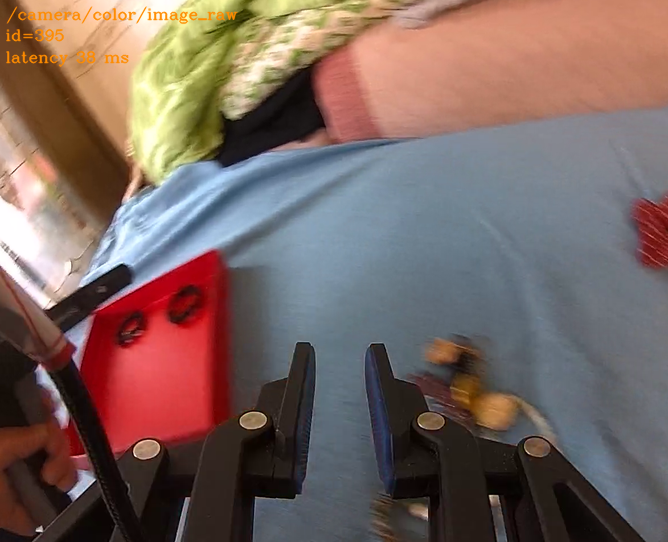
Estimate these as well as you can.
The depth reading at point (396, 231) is 0.361 m.
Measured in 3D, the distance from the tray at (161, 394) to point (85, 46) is 1.203 m.
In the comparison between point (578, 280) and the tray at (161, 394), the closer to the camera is point (578, 280).
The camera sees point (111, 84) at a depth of 0.901 m.
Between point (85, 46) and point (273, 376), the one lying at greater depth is point (85, 46).
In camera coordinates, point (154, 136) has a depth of 0.607 m.
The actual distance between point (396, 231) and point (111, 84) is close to 1.163 m.
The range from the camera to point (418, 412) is 0.084 m.
